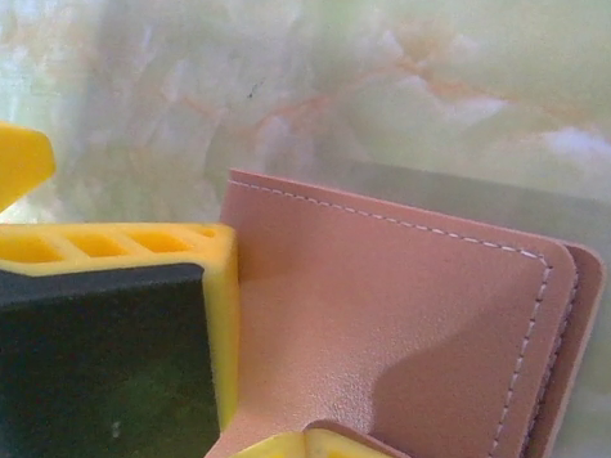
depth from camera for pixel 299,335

10.3 cm.

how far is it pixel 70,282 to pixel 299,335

5.3 cm.

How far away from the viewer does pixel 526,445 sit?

7.9 cm.

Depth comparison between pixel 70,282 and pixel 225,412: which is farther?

Pixel 225,412.

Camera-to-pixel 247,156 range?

12.7 cm.

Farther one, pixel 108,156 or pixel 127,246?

Pixel 108,156.

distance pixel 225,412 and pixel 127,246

3.5 cm.

